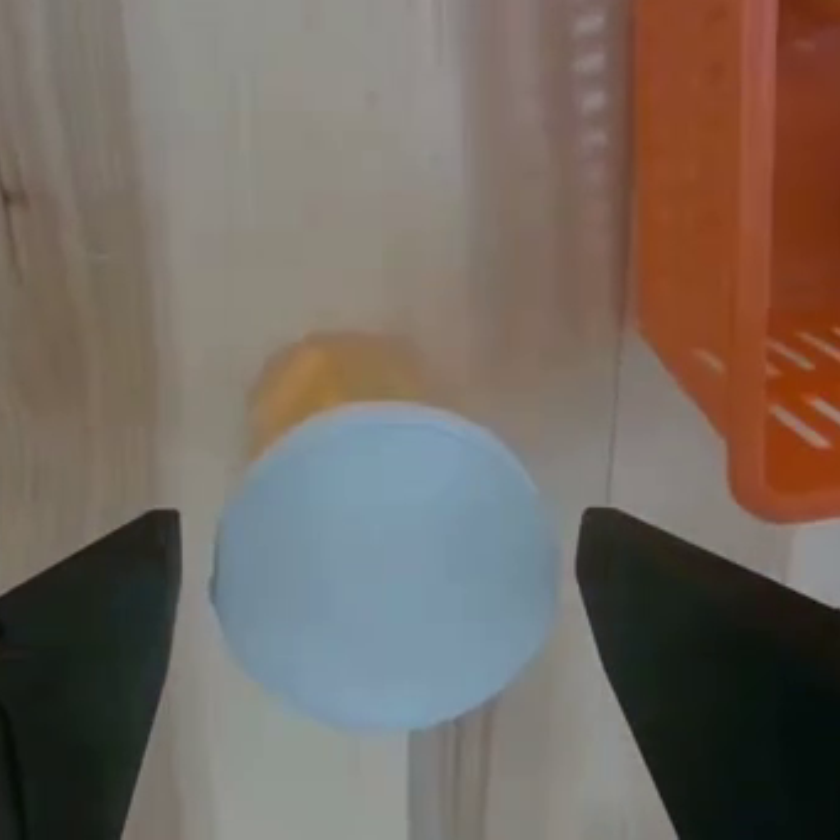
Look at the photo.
Input: Camera-to-white-capped bottle at 375,557 range?
1) 0.099 m
2) 0.046 m
3) 0.021 m
4) 0.010 m
Output: 1)
Input: To grasp the white-capped bottle at 375,557, what opening width is needed?
1) 0.023 m
2) 0.043 m
3) 0.079 m
Output: 2)
